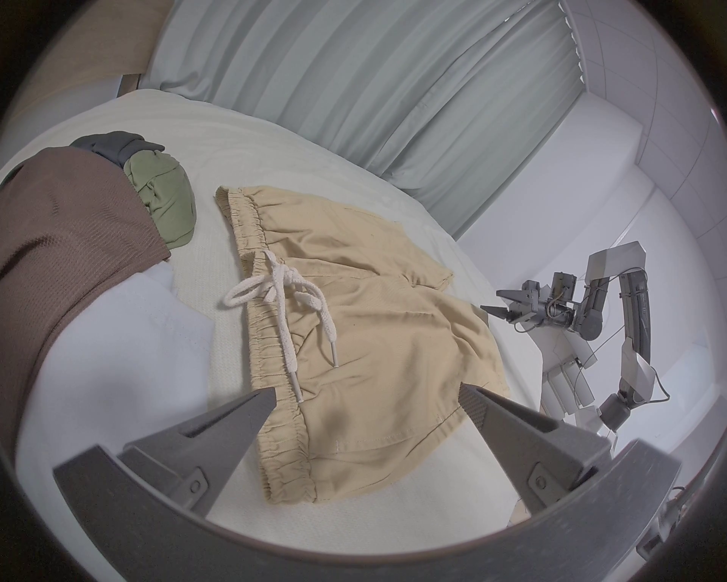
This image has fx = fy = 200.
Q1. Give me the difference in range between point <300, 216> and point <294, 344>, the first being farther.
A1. ~7.4 cm

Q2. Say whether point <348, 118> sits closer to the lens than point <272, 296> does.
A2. no

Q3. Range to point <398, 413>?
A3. ~15.4 cm

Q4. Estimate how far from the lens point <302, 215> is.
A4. ~21.5 cm

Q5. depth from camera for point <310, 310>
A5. ~15.6 cm

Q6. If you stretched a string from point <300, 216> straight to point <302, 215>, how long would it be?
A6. ~0.4 cm

